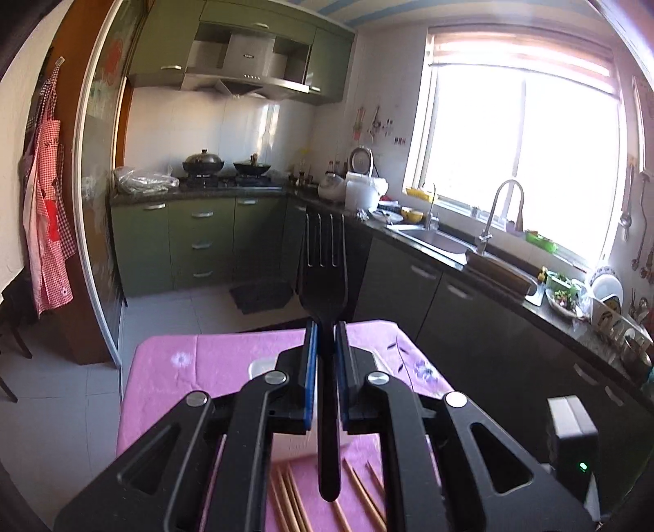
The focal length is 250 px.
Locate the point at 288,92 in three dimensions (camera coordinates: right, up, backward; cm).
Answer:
(-28.0, 138.8, -162.4)

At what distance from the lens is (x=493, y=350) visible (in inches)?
28.59

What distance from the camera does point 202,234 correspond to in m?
1.56

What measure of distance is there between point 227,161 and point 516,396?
7.951 feet

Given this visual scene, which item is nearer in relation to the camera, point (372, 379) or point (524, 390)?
point (372, 379)

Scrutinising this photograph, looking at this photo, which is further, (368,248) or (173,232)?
(173,232)

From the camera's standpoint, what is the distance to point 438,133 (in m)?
1.44

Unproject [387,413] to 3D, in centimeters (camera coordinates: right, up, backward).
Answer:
(1.9, -4.3, -6.4)

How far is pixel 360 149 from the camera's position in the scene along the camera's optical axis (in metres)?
1.63

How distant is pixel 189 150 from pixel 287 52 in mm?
1247

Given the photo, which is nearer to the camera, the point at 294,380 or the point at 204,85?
the point at 294,380

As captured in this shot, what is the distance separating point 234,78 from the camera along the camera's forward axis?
1275 mm

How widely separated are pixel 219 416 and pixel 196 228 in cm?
170.2

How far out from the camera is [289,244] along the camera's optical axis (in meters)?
1.86

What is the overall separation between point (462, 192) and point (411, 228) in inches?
19.71

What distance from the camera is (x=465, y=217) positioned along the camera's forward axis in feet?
4.28

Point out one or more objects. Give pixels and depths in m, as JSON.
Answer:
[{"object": "black fork", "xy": [324, 265], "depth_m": 0.138}]

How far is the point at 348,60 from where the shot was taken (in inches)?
65.38
